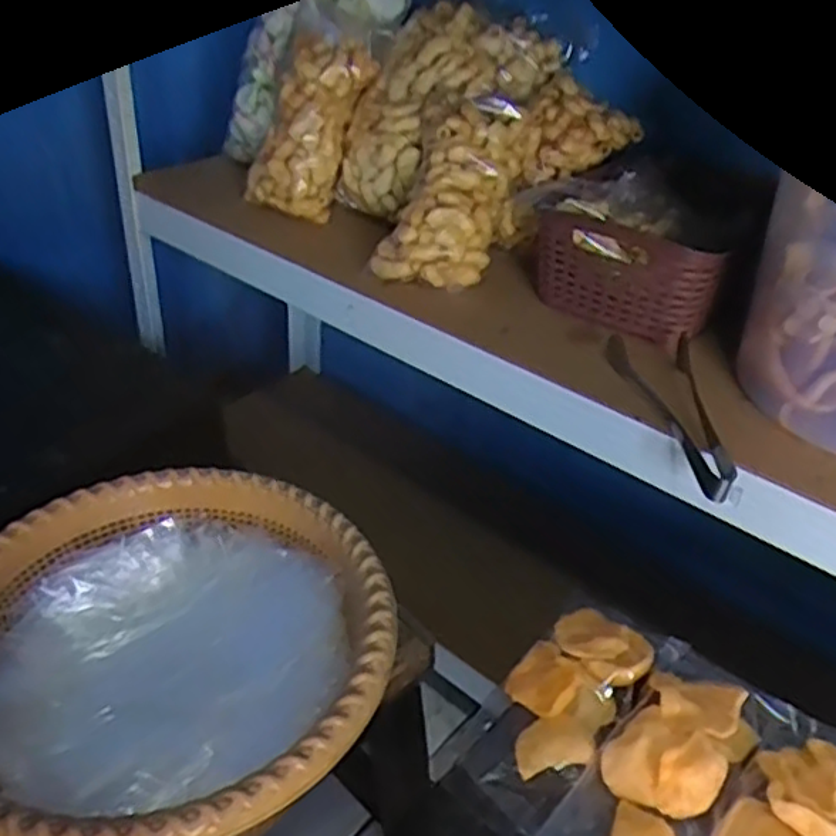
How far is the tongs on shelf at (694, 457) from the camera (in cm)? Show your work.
Endpoints: (610, 335), (727, 497)
True span ≈ 15.0 cm
Span in the image = sqrt((727 - 610)^2 + (497 - 335)^2) = 200 px
Focal length ≈ 800 px
Depth = focal length * true span / span in the image = 800 * 15.0 / 200 = 60.0 cm
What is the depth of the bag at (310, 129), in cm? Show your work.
Endpoints: (343, 38), (285, 213)
True span ≈ 19.7 cm
Span in the image = sqrt((343 - 285)^2 + (213 - 38)^2) = 184 px
Depth = focal length * true span / span in the image = 800 * 19.7 / 184 = 85.7 cm
